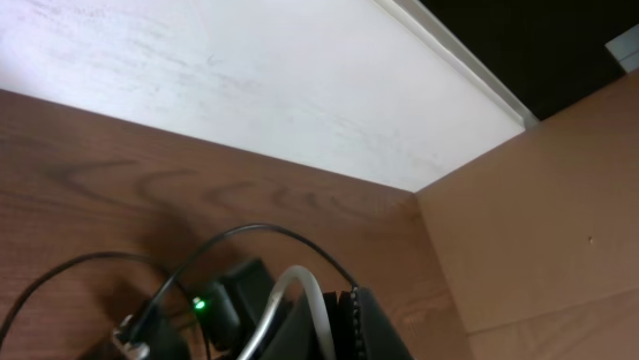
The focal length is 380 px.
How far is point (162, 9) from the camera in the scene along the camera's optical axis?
41.3cm

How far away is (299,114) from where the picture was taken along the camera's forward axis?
0.642m

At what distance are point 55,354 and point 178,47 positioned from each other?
13.91 inches

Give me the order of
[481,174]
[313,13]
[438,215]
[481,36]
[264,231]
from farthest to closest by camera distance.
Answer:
[438,215], [481,174], [481,36], [264,231], [313,13]

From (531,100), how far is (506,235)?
34.9cm

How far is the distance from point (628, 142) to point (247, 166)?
2.614ft

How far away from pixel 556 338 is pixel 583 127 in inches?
19.08

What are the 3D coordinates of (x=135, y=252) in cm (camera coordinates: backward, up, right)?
(-47.6, -9.0, -22.8)

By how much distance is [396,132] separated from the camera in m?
0.776

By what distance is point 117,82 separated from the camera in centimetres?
48.8

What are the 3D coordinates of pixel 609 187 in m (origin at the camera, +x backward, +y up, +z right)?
(-0.778, -0.016, 0.631)

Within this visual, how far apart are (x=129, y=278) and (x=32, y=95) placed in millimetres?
258

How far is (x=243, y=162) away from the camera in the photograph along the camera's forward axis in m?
0.684

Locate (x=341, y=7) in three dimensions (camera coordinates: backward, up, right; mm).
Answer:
(-463, 216, 29)

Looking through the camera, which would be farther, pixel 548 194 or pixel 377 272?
pixel 548 194

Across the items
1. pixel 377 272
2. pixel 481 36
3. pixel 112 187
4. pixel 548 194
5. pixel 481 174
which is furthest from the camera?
pixel 481 174

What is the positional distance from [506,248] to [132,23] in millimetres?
908

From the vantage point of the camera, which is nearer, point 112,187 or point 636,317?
point 112,187

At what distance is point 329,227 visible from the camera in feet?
2.521

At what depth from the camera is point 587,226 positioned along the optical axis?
2.622ft

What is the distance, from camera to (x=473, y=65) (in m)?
0.677

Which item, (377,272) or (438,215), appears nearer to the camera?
(377,272)

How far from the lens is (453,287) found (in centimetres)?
99.9
